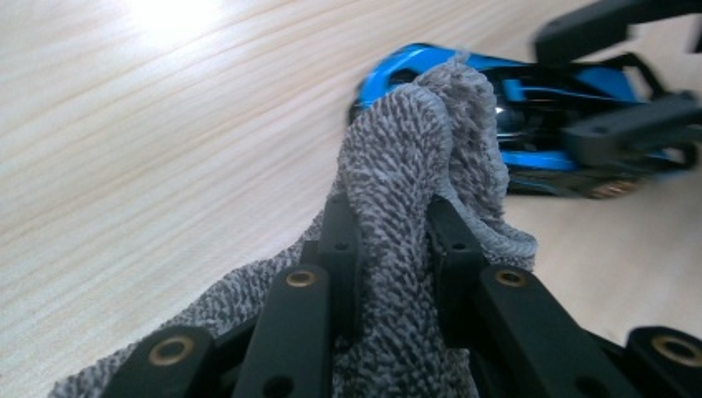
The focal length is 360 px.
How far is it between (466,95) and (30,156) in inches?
6.11

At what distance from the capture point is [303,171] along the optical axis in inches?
5.98

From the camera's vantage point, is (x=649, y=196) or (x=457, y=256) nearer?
(x=457, y=256)

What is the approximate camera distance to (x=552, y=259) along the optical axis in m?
0.156

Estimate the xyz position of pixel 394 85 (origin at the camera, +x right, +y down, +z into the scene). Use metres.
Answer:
(0.020, -0.049, 0.156)

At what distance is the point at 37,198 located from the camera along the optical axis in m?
0.127

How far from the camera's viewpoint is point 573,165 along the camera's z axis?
148mm

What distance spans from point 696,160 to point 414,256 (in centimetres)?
15.6

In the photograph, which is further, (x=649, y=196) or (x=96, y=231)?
(x=649, y=196)

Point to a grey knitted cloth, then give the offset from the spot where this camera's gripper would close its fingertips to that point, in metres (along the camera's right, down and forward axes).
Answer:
(414, 174), offset (0.003, -0.012, -0.035)

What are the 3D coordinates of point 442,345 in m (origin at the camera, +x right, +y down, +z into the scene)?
(0.017, 0.027, 0.066)

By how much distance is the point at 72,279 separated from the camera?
0.389 feet

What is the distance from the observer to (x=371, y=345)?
0.064m

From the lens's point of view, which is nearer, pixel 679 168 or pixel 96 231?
pixel 96 231

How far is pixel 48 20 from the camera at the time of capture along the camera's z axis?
16.0cm

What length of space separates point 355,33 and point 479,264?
6.51 inches

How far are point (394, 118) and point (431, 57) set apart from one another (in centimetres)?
9.5

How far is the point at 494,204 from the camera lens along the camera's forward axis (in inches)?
3.78
